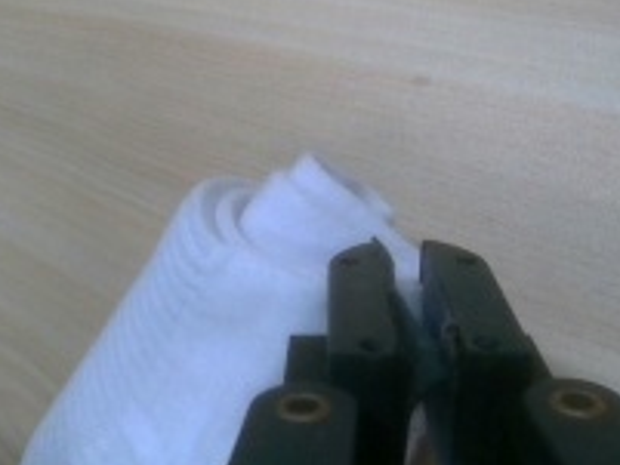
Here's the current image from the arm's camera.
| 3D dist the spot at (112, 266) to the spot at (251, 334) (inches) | 4.6 |
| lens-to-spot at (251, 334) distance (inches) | 3.7 |
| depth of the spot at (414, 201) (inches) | 5.9 |
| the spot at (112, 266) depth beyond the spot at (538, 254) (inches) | 2.6 |
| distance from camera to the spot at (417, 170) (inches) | 6.0 |
